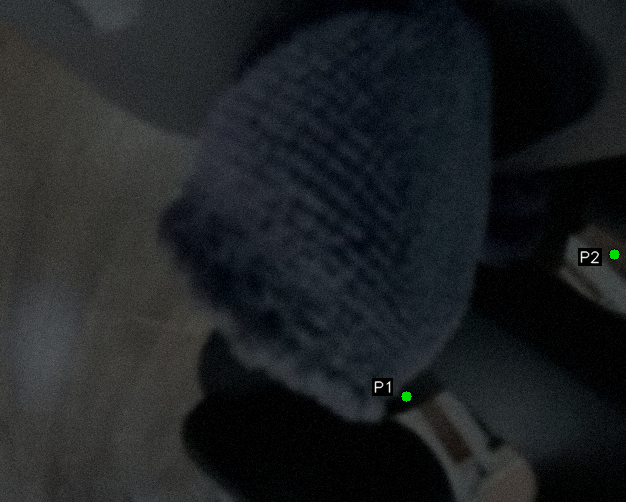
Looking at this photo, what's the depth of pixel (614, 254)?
Pixel (614, 254) has a depth from the camera of 38 in.

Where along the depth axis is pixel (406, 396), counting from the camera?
The picture puts pixel (406, 396) at a depth of 17 in.

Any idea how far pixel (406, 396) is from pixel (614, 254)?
The segment joining pixel (406, 396) and pixel (614, 254) has a length of 63 in.

